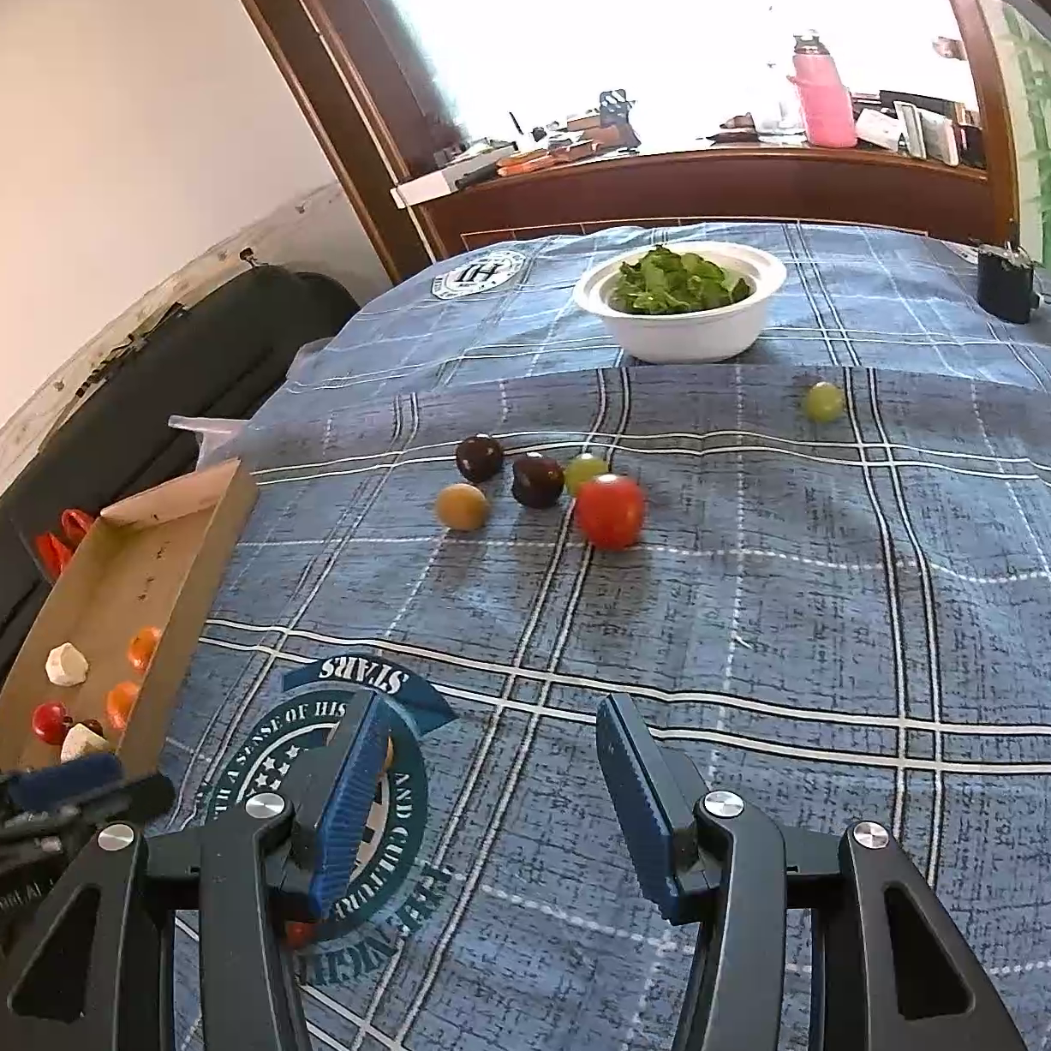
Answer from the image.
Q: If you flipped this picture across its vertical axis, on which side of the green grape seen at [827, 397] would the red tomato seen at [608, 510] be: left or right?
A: Right.
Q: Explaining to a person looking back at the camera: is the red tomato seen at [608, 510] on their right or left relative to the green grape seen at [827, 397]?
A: Right.
